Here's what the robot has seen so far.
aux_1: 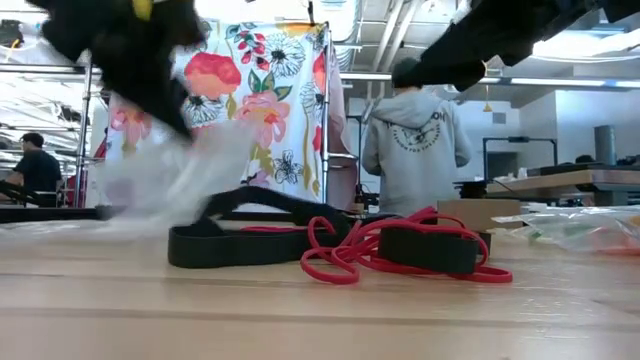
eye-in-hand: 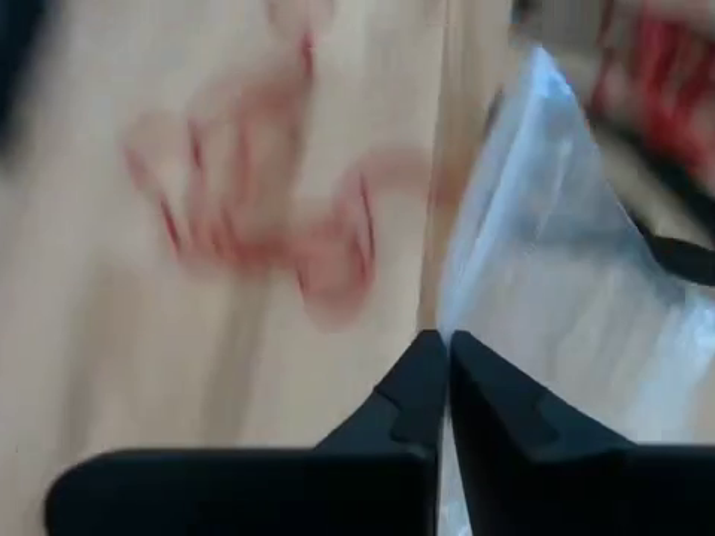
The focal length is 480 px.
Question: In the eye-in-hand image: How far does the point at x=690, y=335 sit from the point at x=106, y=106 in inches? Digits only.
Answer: 12.3

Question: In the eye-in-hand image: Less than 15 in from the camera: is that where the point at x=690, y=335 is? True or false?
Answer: True

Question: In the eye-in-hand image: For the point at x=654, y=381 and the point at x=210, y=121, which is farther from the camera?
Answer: point at x=210, y=121

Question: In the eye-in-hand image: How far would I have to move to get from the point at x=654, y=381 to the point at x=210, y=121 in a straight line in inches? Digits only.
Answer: 9.7

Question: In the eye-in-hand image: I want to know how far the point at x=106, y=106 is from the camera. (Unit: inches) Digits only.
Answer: 10.7

